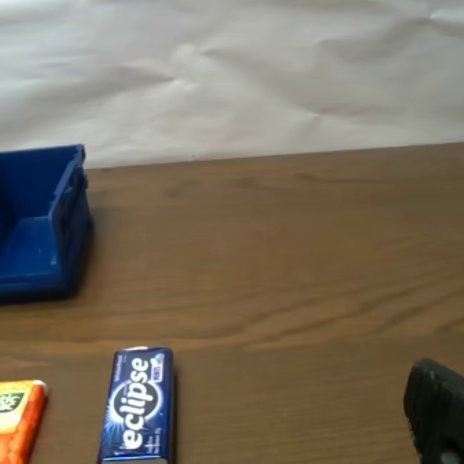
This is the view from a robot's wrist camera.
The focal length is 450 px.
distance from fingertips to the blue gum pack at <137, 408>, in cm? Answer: Around 18.0 cm to the blue gum pack at <137, 408>.
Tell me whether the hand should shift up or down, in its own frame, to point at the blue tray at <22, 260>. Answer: In the end effector's frame, the vertical direction toward the blue tray at <22, 260> is down.
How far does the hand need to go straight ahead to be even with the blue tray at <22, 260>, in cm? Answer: Roughly 28.6 cm ahead of the tips.
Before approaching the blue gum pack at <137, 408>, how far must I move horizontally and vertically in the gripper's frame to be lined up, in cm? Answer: Aligning the claw with the blue gum pack at <137, 408> in the gripper's own frame takes 3.6 cm to the left and 14.3 cm down.
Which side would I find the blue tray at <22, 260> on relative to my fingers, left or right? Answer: Left for the blue tray at <22, 260>.
